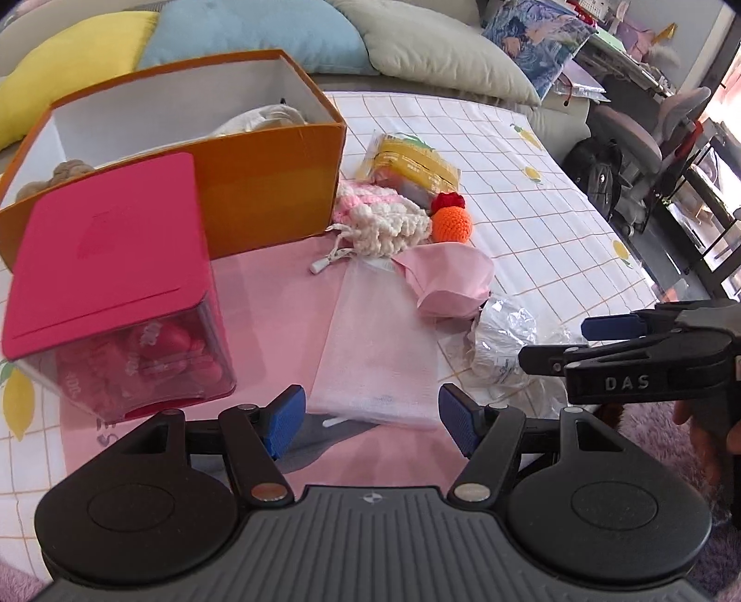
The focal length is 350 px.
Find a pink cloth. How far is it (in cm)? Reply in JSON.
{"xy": [448, 277], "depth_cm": 26.1}
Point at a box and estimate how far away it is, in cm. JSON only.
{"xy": [114, 318], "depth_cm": 11.5}
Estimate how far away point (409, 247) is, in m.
0.302
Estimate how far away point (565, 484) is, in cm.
5.6
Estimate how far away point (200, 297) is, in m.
0.129
